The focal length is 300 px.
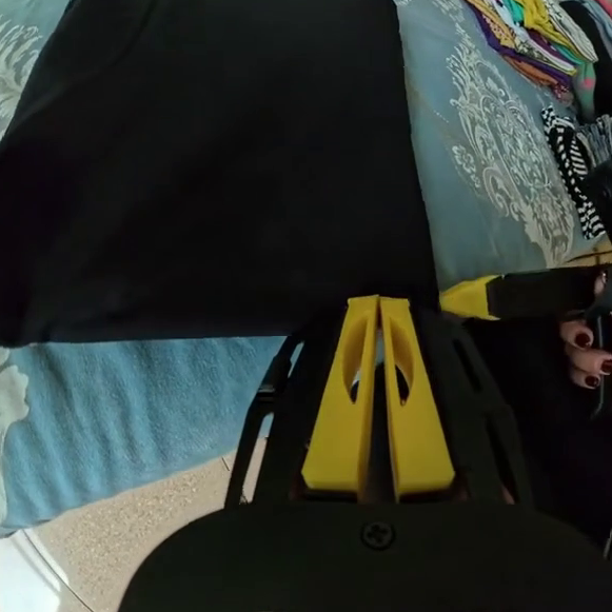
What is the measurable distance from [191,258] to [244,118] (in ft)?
0.484

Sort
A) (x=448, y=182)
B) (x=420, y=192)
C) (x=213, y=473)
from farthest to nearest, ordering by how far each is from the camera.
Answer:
(x=213, y=473) > (x=448, y=182) > (x=420, y=192)

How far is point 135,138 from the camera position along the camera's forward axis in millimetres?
209

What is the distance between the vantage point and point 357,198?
283 millimetres

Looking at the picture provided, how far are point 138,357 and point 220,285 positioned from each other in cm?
8.1

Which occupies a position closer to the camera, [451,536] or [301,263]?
[451,536]

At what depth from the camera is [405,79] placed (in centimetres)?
37.5

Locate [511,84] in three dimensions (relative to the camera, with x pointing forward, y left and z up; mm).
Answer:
(583, -557, 671)

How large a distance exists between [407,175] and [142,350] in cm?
31.9

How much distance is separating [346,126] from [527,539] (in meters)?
0.359

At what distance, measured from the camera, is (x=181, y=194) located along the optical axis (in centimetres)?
21.8

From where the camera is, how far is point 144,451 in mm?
198

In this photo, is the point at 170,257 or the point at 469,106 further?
the point at 469,106

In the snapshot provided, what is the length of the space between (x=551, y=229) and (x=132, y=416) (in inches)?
31.30

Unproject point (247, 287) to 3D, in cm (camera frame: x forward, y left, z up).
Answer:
(22.6, 4.5, 1.4)

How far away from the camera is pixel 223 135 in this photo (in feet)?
0.790

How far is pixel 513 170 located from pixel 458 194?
25.4 cm

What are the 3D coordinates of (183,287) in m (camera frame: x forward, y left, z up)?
(0.205, 0.087, 0.013)

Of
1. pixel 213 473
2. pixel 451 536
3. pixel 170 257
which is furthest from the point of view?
pixel 213 473

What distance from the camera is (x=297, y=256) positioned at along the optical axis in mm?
248

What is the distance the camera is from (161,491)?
32.79 inches

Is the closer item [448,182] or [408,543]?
[408,543]

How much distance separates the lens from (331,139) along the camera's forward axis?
0.936ft
